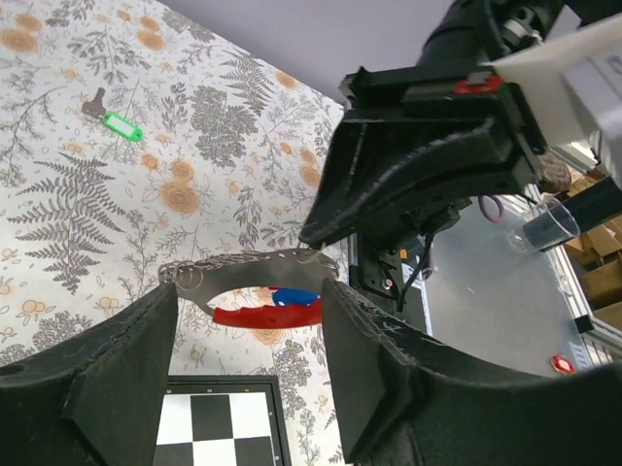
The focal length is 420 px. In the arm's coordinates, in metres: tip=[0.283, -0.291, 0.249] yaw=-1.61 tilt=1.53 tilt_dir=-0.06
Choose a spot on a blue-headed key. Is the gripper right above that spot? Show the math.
Blue-headed key: at (295, 297)
Spot straight below the gripper: (112, 429)
Error right in the image ≈ 0.076 m
Error up in the image ≈ 0.060 m
Image right, in the arm's axes = (cos(yaw), sin(yaw)) = (cos(-1.61), sin(-1.61)) = (-0.039, -0.999)
Image up, in the arm's axes = (-sin(yaw), cos(yaw)) = (0.999, -0.039)
Move = error right × image right + error up × image up = 0.076 × (-0.039, -0.999) + 0.060 × (0.999, -0.039) = (0.057, -0.078) m
New position = tip + move = (0.283, -0.291) + (0.057, -0.078) = (0.340, -0.369) m
Distance to move = √(0.057² + (-0.078)²) = 0.097 m
Lined up (within 0.02 m)? 0.097 ≥ 0.02, so no
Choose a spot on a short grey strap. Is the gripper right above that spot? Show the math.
Short grey strap: at (229, 276)
Spot straight below the gripper: (112, 429)
Error right in the image ≈ 0.028 m
Error up in the image ≈ 0.062 m
Image right, in the arm's axes = (cos(yaw), sin(yaw)) = (cos(-1.61), sin(-1.61)) = (-0.039, -0.999)
Image up, in the arm's axes = (-sin(yaw), cos(yaw)) = (0.999, -0.039)
Move = error right × image right + error up × image up = 0.028 × (-0.039, -0.999) + 0.062 × (0.999, -0.039) = (0.061, -0.030) m
New position = tip + move = (0.283, -0.291) + (0.061, -0.030) = (0.344, -0.321) m
Distance to move = √(0.061² + (-0.030)²) = 0.068 m
Lined up (within 0.02 m)? 0.068 ≥ 0.02, so no
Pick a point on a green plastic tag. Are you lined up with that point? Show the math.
Green plastic tag: at (118, 124)
Spot straight below the gripper: (112, 429)
Error right in the image ≈ -0.063 m
Error up in the image ≈ 0.323 m
Image right, in the arm's axes = (cos(yaw), sin(yaw)) = (cos(-1.61), sin(-1.61)) = (-0.039, -0.999)
Image up, in the arm's axes = (-sin(yaw), cos(yaw)) = (0.999, -0.039)
Move = error right × image right + error up × image up = -0.063 × (-0.039, -0.999) + 0.323 × (0.999, -0.039) = (0.325, 0.050) m
New position = tip + move = (0.283, -0.291) + (0.325, 0.050) = (0.608, -0.241) m
Distance to move = √(0.325² + 0.050²) = 0.329 m
Lined up (within 0.02 m)? 0.329 ≥ 0.02, so no
